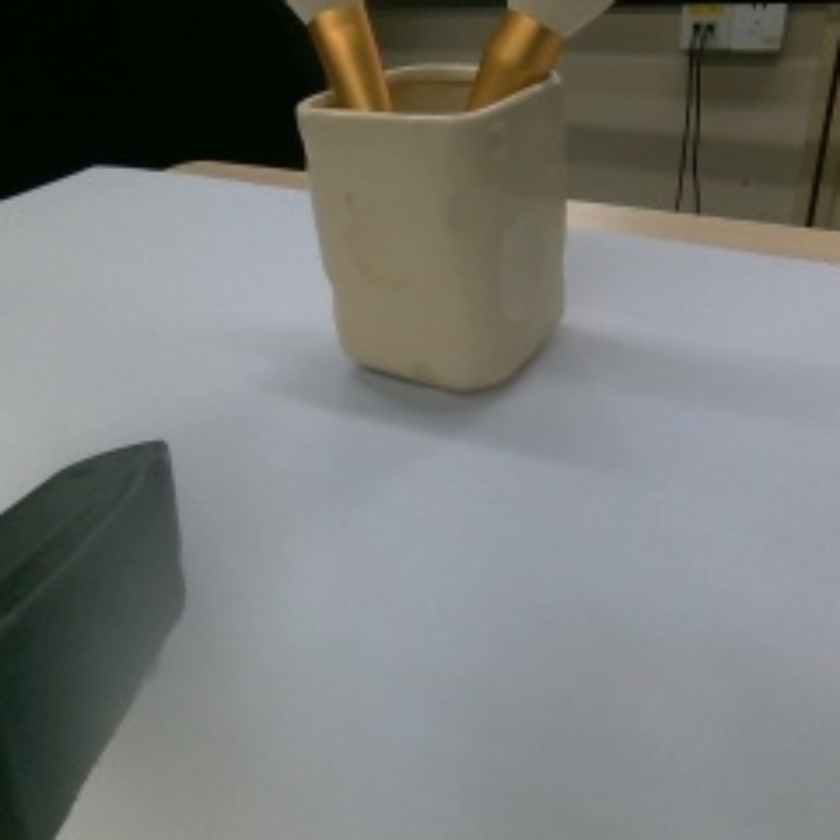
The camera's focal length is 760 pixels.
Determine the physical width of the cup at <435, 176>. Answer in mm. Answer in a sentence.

Edge to edge, the cup at <435, 176> spans 99 mm.

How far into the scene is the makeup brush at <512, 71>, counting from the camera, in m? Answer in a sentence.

Seen from the camera, the makeup brush at <512, 71> lies at a depth of 0.273 m.

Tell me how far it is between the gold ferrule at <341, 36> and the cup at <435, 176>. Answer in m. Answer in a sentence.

The distance of the gold ferrule at <341, 36> from the cup at <435, 176> is about 0.075 m.

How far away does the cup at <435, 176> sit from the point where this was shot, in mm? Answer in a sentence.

The distance between the lens and the cup at <435, 176> is 250 mm.

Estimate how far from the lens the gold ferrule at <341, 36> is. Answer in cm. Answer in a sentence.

The range from the camera to the gold ferrule at <341, 36> is 27.7 cm.

